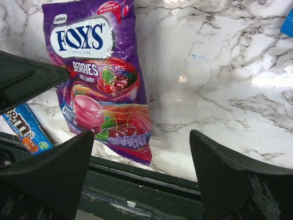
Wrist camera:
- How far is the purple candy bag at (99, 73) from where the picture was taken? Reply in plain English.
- I'd say 6.8 in.
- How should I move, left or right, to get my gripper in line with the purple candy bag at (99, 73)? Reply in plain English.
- Left for the purple candy bag at (99, 73).
